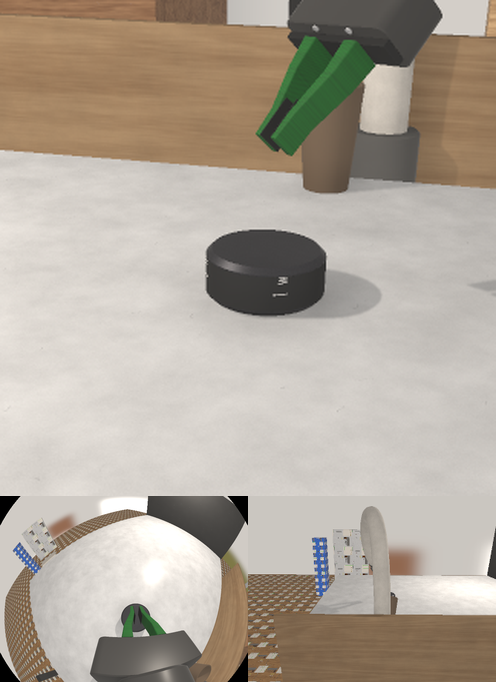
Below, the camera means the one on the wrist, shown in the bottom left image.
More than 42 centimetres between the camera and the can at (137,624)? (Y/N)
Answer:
N
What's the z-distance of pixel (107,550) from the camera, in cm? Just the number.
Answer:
41.9
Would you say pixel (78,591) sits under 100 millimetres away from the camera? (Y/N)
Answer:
N
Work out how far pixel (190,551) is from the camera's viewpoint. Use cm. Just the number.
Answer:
42.2
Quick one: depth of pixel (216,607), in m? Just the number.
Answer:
0.250
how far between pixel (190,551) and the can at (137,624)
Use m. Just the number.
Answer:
0.573
